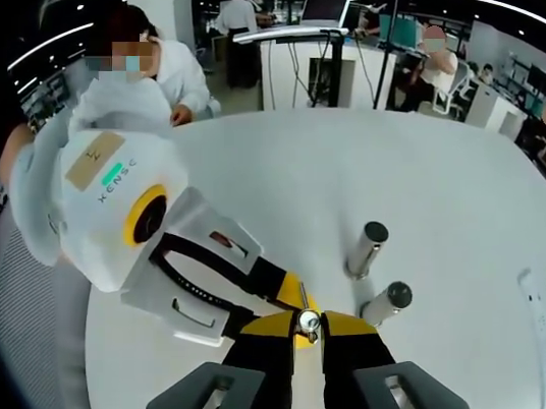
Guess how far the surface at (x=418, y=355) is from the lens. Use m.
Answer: 0.123 metres
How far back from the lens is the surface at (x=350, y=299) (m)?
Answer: 0.171 metres
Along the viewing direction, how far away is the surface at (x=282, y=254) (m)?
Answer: 0.209 metres
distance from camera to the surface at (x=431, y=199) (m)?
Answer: 0.241 metres
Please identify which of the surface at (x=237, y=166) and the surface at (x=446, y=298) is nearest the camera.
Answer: The surface at (x=446, y=298)
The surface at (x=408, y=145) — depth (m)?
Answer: 0.329 metres
